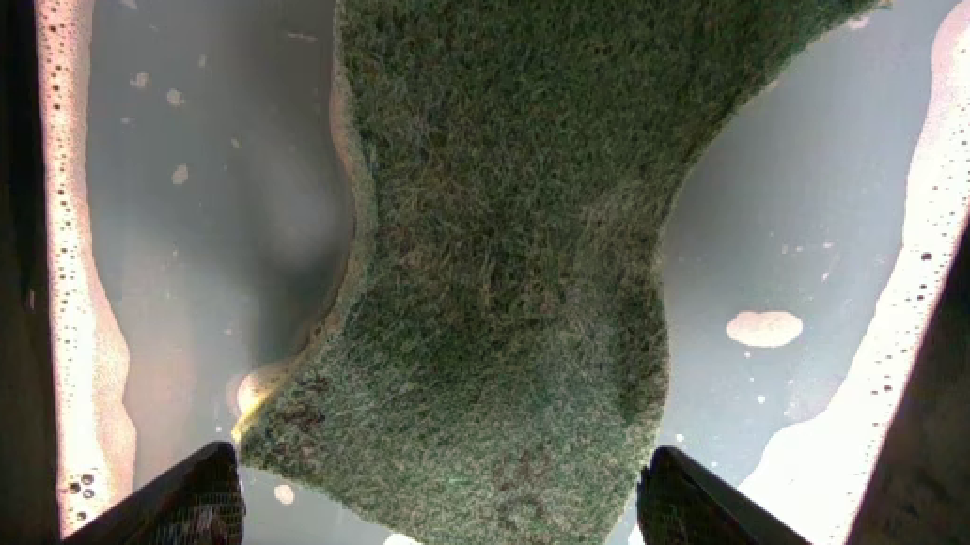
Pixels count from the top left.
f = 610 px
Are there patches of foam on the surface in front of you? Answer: Yes
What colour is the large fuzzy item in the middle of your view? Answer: Dark green
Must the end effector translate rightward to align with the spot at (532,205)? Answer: Yes.
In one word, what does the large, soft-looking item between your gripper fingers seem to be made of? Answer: Fabric
